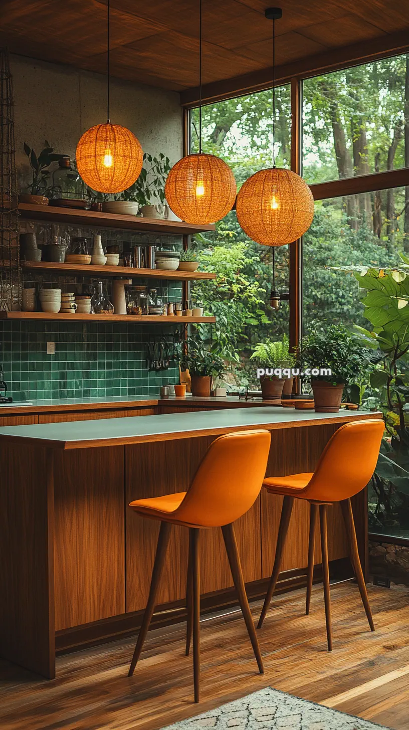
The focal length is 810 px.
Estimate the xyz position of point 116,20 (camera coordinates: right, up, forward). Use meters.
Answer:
(-0.54, 2.09, 4.92)

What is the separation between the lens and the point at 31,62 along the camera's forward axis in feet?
18.8

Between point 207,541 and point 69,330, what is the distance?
2.40 m

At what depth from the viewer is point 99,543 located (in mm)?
3586

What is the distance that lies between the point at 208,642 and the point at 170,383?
10.3ft

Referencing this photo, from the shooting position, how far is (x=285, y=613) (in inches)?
163

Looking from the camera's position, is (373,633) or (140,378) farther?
(140,378)

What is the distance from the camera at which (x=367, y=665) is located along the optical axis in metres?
3.39

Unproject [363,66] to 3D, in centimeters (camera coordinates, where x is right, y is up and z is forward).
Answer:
(105, 196, 534)

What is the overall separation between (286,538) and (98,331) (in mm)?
2402

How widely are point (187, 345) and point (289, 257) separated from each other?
1274 mm

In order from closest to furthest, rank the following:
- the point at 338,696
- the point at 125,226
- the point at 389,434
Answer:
the point at 338,696 → the point at 389,434 → the point at 125,226

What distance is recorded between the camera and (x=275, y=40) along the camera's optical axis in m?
5.29

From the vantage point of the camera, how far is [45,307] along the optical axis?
547cm

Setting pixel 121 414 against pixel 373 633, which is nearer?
pixel 373 633

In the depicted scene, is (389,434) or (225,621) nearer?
(225,621)

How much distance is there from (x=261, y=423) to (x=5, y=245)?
2.45m

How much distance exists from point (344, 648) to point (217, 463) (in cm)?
123

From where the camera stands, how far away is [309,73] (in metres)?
5.63

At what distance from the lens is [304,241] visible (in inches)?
225

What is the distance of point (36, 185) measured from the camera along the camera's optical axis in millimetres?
5594

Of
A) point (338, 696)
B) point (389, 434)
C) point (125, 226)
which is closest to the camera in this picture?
point (338, 696)

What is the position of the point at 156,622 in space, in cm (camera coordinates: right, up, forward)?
(-23, -124, 391)
